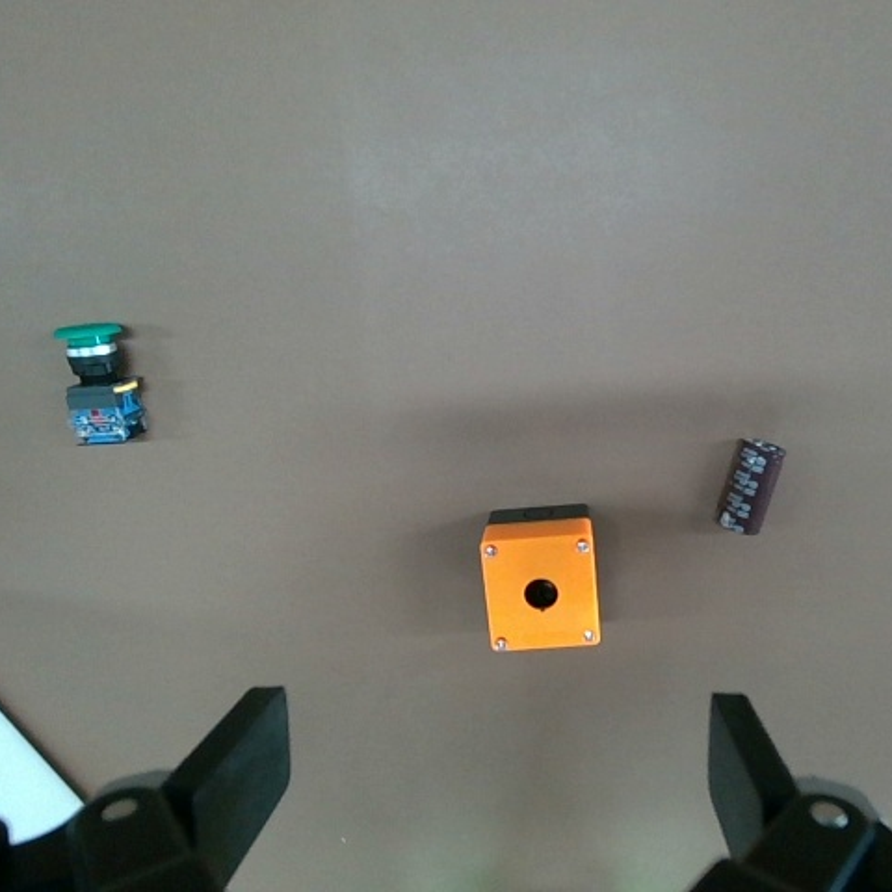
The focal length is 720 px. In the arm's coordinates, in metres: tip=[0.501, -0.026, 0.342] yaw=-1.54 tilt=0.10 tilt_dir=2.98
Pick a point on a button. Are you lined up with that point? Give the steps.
Button: pixel (95, 385)
Where the gripper would land: (541, 429)
Offset right in the image: about -0.291 m
Offset up in the image: about 0.039 m
Image right, in the arm's axes = (cos(yaw), sin(yaw)) = (cos(-1.54), sin(-1.54)) = (0.031, -1.000)
Image up, in the arm's axes = (-sin(yaw), cos(yaw)) = (1.000, 0.031)
Move = offset right * image right + offset up * image up = -0.291 * (0.031, -1.000) + 0.039 * (1.000, 0.031) = (0.030, 0.292) m
New position = tip + move = (0.501, -0.026) + (0.030, 0.292) = (0.531, 0.266) m
Length of the move = sqrt(0.030^2 + 0.292^2) = 0.294 m
Lined up (within 0.02 m)? 0.294 >= 0.02, so no
